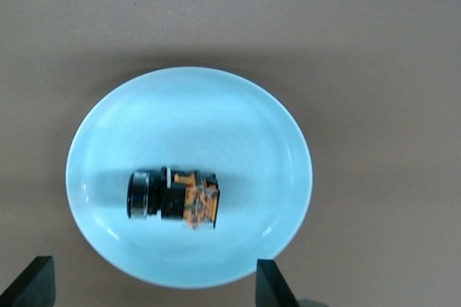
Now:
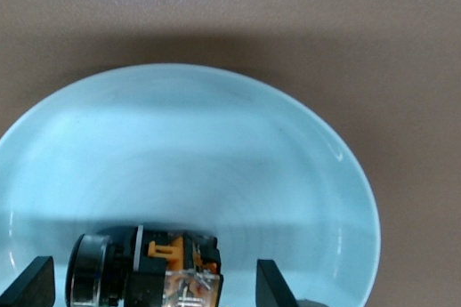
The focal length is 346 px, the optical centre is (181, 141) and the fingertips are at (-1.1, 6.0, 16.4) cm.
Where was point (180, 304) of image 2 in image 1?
[194, 210]
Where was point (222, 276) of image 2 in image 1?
[219, 190]
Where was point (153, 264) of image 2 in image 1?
[178, 185]
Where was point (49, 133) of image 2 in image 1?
[112, 111]
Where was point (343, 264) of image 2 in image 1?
[293, 188]
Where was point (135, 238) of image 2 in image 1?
[166, 171]
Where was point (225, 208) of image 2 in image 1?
[220, 155]
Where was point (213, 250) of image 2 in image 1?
[213, 179]
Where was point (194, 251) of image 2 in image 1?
[201, 179]
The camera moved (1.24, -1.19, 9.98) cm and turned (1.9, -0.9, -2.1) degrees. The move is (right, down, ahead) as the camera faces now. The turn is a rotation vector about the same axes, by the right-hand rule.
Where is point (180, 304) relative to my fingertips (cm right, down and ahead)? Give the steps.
In image 1: (194, 210)
Lens distortion: small
Without the rotation = (194, 210) rotated by (-1.9, 0.9, 2.1) degrees = (197, 223)
Parallax in y = 223 − 304 = -81 px
Pixels from centre = 223 − 141 = 82 px
Depth = (focal length × move down − pixels from centre × move ahead) ÷ parallax = (346 × (-1.19) − 82 × 9.98) ÷ (-81) = (-411.74 − 818.36) ÷ (-81) = -1230.1 ÷ (-81) = 15.2 cm
Right of the camera = (x − centre x) × depth ÷ focal length = (180 − 181) × 15.2 ÷ 346 = 0.0 cm
Down from the camera = (y − centre y) × depth ÷ focal length = (304 − 141) × 15.2 ÷ 346 = 7.2 cm
From the fingertips = (right, down, depth) − fingertips = (0.0, 7.2, 15.2) − (-1.1, 6.0, 16.4) = (1.1, 1.2, -1.2) cm
Between the fingers? maybe
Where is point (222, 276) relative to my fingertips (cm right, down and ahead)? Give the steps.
In image 1: (219, 190)
Lens distortion: small
Without the rotation = (219, 190) rotated by (-1.9, 0.9, 2.1) degrees = (223, 203)
Parallax in y = 203 − 276 = -73 px
Pixels from centre = 203 − 141 = 62 px
Depth = (focal length × move down − pixels from centre × move ahead) ÷ parallax = (346 × (-1.19) − 62 × 9.98) ÷ (-73) = (-411.74 − 618.76) ÷ (-73) = -1030.5 ÷ (-73) = 14.1 cm
Right of the camera = (x − centre x) × depth ÷ focal length = (222 − 181) × 14.1 ÷ 346 = 1.7 cm
Down from the camera = (y − centre y) × depth ÷ focal length = (276 − 141) × 14.1 ÷ 346 = 5.5 cm
From the fingertips = (right, down, depth) − fingertips = (1.7, 5.5, 14.1) − (-1.1, 6.0, 16.4) = (2.8, -0.5, -2.3) cm
Between the fingers? maybe
